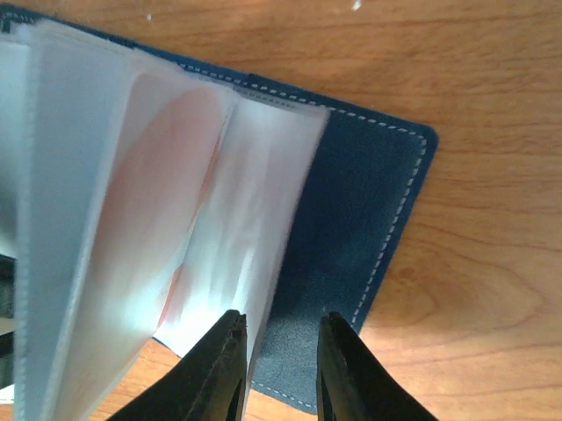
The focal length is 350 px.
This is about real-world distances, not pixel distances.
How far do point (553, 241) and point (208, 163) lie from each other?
102mm

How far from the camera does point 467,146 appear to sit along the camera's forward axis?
0.097m

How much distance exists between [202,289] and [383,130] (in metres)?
0.081

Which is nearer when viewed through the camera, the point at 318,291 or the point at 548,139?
the point at 548,139

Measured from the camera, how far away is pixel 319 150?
10.6 centimetres

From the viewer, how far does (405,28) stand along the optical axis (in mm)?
95

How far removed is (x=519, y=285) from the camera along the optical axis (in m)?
0.100

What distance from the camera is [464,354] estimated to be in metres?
0.107

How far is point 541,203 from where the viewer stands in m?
0.094

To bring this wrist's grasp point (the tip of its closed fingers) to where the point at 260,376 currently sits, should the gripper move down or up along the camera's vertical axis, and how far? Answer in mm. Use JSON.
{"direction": "down", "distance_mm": 29}

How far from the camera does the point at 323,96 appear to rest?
10.3 cm

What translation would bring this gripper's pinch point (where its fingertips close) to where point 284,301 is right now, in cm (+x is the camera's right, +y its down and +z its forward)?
(0.0, -0.1, 2.2)

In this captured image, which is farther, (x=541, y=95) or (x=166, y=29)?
(x=166, y=29)

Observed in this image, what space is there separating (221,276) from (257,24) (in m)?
0.083

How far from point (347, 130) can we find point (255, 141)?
0.094ft

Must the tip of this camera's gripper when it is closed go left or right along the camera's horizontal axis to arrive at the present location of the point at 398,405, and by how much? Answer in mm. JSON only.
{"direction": "right", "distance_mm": 16}

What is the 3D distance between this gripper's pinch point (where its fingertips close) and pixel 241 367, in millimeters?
16

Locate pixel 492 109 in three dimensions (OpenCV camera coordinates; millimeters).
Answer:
(58, -27, 93)

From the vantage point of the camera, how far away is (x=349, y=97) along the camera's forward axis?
102 mm

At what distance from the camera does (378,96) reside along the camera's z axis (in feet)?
0.329

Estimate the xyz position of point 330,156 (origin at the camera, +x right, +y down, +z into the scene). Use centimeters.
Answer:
(1.5, -1.6, 10.6)

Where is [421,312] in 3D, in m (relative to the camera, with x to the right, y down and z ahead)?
(0.045, 0.033, 0.108)
